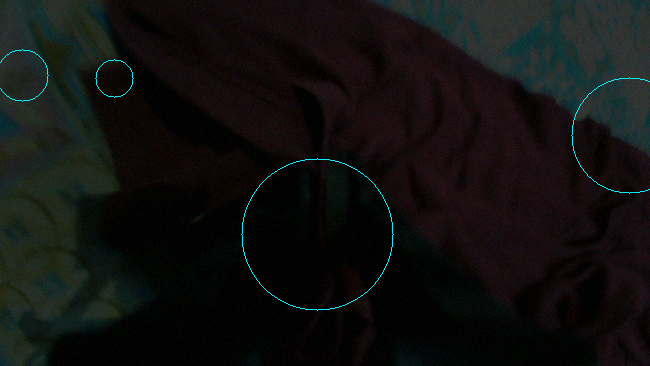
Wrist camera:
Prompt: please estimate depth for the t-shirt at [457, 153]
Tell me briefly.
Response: I'd say 180 mm.

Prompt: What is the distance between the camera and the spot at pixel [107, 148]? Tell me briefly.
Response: I'd say 127 mm.

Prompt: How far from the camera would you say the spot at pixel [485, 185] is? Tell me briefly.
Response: Roughly 185 mm.

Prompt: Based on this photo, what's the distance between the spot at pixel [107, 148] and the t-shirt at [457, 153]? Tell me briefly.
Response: Looks like 193 mm.

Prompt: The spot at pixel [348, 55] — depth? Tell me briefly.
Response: 162 mm, roughly.

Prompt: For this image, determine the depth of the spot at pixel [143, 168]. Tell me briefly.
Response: Roughly 123 mm from the viewpoint.

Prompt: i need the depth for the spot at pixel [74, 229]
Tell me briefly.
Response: Somewhere near 125 mm.

